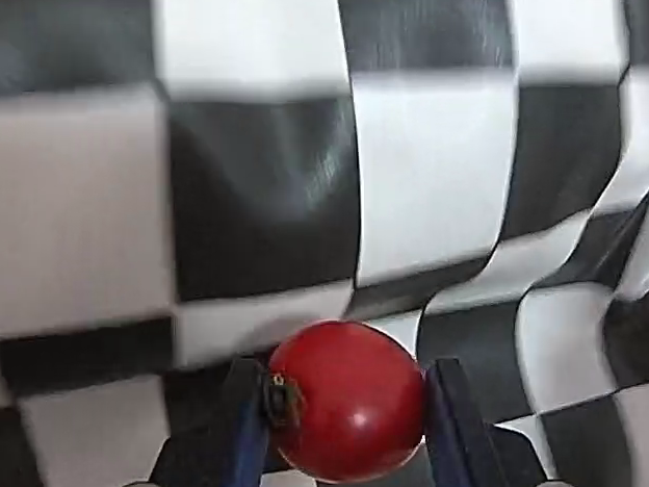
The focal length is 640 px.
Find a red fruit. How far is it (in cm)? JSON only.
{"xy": [345, 392], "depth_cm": 10.9}
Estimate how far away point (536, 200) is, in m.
0.151
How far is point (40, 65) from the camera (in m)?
0.100
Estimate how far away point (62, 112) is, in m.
0.102
